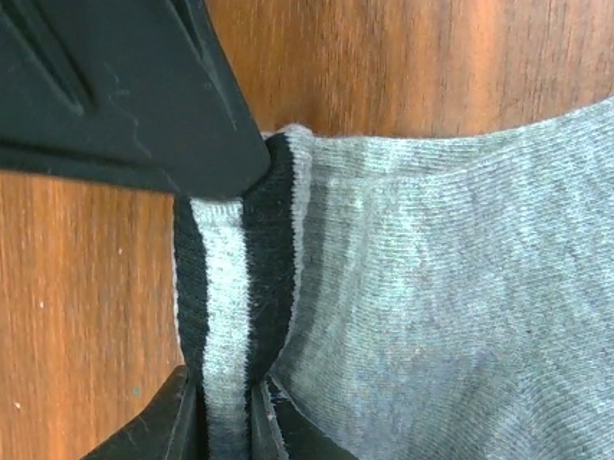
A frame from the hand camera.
need to line the fingers up with the sock at pixel (x=480, y=291), which way, left or right?
right
